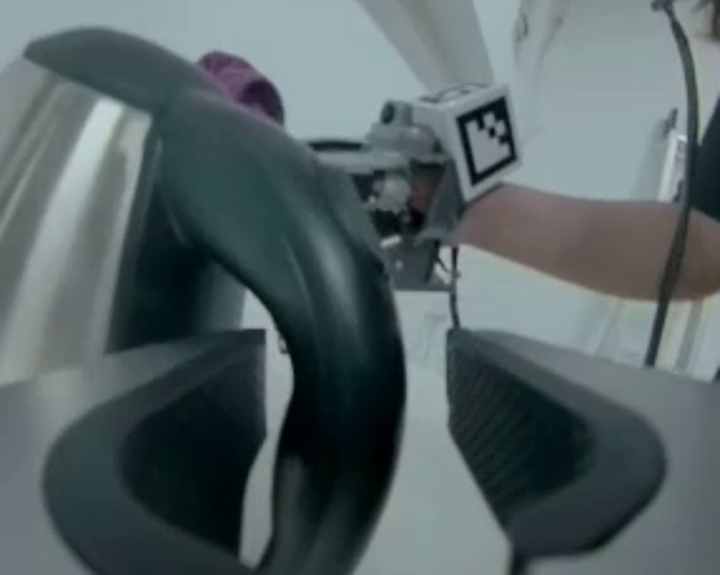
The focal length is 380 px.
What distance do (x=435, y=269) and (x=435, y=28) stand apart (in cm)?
77.2

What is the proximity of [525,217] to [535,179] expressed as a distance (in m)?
1.450

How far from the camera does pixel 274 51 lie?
44.3 cm

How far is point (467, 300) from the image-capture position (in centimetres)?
162.0

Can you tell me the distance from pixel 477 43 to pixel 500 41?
0.143 m

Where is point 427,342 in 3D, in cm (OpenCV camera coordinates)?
(27.1, 22.8, 157.6)

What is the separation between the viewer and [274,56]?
0.448 metres

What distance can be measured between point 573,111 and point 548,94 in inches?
5.73

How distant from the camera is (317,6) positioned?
45.3 centimetres

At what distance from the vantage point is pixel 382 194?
0.234 m

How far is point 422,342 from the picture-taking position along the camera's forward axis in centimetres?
156.7

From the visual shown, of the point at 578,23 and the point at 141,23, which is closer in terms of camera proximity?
the point at 141,23

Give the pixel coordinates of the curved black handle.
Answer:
[332,350]

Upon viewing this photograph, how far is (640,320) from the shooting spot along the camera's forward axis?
4.486ft

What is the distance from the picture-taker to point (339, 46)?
1.783 ft

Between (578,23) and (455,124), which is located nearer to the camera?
(455,124)

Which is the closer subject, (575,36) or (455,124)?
(455,124)

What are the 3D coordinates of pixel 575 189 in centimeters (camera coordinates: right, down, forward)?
(93.7, -37.1, 147.4)
